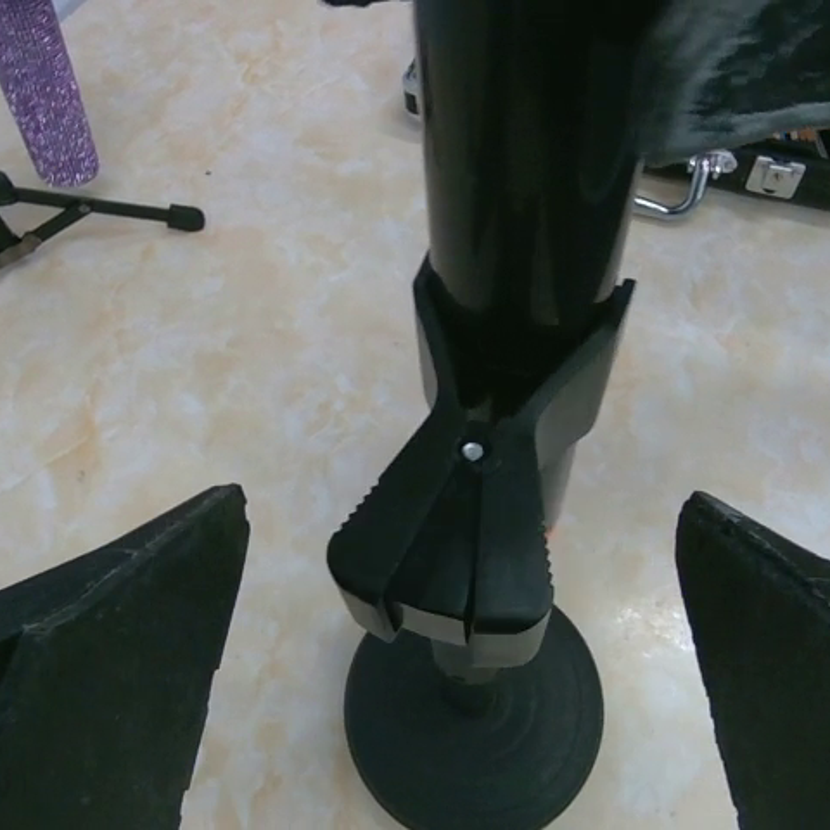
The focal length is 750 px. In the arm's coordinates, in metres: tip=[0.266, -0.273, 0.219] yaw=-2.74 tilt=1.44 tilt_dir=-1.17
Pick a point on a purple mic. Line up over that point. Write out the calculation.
Purple mic: at (56, 125)
Going straight down, the gripper lands at: (453, 512)
Gap right in the image ~ -0.232 m
Gap up in the image ~ 0.301 m
Image right, in the arm's axes = (cos(yaw), sin(yaw)) = (cos(-2.74), sin(-2.74)) = (-0.920, -0.391)
Image up, in the arm's axes = (-sin(yaw), cos(yaw)) = (0.391, -0.920)
Move = gap right * image right + gap up * image up = -0.232 * (-0.920, -0.391) + 0.301 * (0.391, -0.920) = (0.331, -0.186) m
Target = tip + move = (0.266, -0.273) + (0.331, -0.186) = (0.597, -0.459) m
Distance to move = sqrt(0.331**2 + (-0.186)**2) = 0.380 m
Lined up before moving (within 0.02 m)? 0.380 >= 0.02, so no
